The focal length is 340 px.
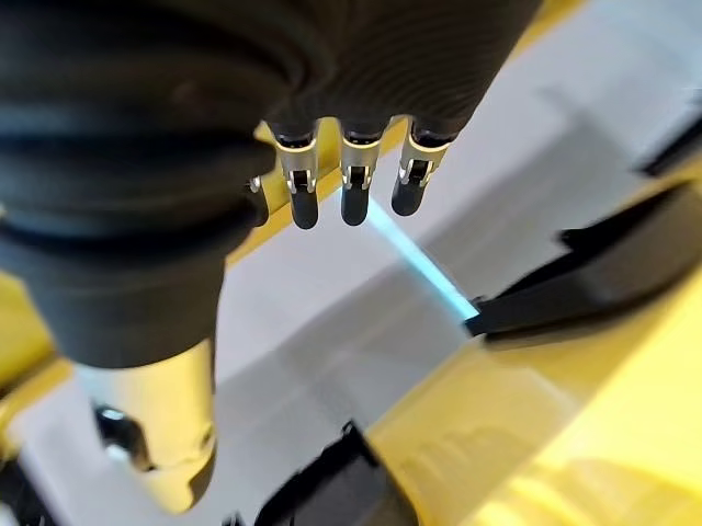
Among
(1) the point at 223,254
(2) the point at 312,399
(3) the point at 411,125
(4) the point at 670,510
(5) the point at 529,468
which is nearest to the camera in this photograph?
(1) the point at 223,254

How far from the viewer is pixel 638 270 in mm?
247

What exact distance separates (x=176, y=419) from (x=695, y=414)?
0.274m

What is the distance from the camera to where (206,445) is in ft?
0.262

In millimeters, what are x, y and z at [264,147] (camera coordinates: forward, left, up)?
(62, 12, 24)

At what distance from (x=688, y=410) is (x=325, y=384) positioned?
614 mm

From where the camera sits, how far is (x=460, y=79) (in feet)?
0.249

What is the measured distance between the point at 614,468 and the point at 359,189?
211 millimetres

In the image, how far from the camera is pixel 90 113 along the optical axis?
1.70 inches

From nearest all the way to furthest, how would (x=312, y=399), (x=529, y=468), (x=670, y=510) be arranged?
(x=670, y=510) < (x=529, y=468) < (x=312, y=399)

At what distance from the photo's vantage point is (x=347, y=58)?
0.065 metres

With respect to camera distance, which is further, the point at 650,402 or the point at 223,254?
the point at 650,402

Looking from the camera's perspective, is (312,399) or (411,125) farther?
(312,399)

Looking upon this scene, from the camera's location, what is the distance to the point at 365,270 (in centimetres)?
80.2

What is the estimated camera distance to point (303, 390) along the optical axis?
749mm

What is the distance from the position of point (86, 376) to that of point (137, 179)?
3.8cm

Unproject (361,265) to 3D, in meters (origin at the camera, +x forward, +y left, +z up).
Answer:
(0.805, -0.063, 0.033)

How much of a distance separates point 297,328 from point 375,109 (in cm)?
72.1

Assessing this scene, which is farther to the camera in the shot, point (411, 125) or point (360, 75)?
point (411, 125)

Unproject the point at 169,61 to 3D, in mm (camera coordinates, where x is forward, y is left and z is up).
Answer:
(43, 21, 27)

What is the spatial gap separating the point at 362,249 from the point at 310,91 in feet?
2.452

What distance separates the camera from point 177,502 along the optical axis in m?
0.082

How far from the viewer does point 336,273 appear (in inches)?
31.64
